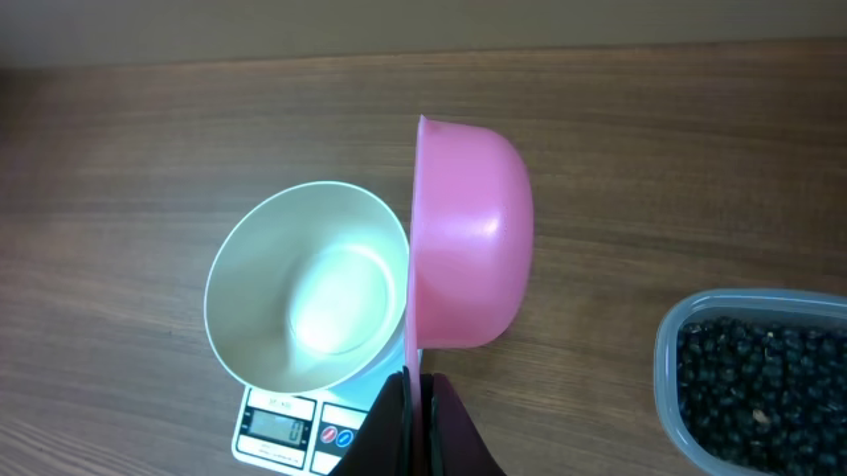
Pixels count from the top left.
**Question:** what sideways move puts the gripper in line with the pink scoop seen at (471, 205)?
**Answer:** right: 11 mm

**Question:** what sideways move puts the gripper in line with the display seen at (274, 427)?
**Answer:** left: 125 mm

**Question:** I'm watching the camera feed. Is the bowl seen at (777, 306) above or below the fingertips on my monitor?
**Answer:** above

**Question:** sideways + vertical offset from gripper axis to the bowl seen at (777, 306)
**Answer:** right: 229 mm and down: 82 mm

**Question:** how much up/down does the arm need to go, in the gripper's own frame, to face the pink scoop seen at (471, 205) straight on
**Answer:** up: 40 mm

